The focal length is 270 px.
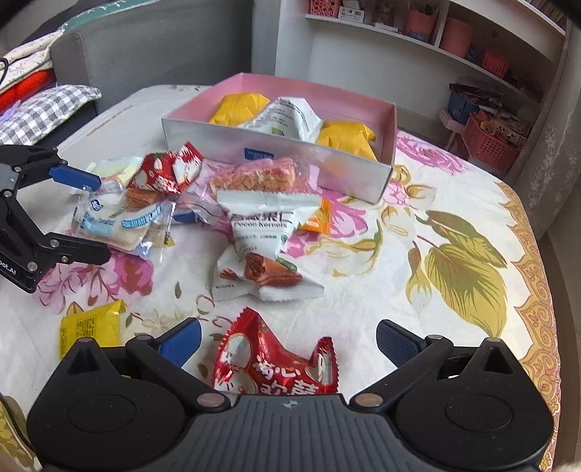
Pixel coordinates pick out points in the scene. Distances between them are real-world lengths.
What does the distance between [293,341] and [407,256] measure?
12.6 centimetres

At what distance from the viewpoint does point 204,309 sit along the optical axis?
0.575 feet

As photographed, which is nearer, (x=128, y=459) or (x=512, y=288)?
(x=128, y=459)

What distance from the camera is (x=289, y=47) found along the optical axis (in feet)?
2.312

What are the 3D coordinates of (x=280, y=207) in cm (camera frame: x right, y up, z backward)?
(-0.9, 3.7, -19.8)

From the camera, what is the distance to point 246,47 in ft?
2.867

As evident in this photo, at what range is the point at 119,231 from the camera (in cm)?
18.1

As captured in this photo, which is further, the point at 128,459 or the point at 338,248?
the point at 338,248

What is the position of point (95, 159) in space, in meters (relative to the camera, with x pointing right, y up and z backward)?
(-0.271, 0.135, -0.282)

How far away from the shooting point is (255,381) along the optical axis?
0.131 metres

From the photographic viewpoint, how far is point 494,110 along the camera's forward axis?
650mm

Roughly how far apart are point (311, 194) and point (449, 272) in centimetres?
14.3

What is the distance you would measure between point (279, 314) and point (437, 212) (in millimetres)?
206

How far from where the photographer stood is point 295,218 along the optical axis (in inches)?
7.06

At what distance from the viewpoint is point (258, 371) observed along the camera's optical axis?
0.423ft

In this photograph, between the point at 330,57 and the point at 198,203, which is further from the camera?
the point at 330,57

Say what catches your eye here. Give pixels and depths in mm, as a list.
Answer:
- floral tablecloth (454, 232): 246 mm
- red foil snack (274, 363): 131 mm
- bread packet (120, 225): 184 mm

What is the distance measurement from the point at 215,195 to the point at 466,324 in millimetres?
239
